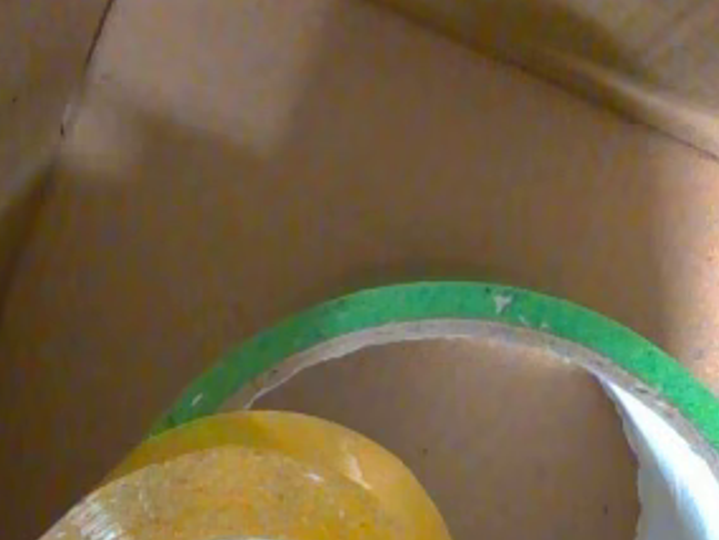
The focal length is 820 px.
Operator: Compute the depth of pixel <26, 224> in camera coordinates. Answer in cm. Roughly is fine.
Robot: It's roughly 15 cm from the lens.
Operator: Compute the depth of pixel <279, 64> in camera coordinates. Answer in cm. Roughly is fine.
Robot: It's roughly 15 cm from the lens.
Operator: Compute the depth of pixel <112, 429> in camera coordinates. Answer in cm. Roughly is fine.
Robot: It's roughly 15 cm from the lens.
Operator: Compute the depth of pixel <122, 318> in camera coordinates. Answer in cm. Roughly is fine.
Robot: It's roughly 15 cm from the lens.
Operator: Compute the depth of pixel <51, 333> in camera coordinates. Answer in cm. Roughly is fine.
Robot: It's roughly 15 cm from the lens.
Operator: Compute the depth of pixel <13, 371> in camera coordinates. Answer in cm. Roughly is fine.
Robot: It's roughly 15 cm from the lens.
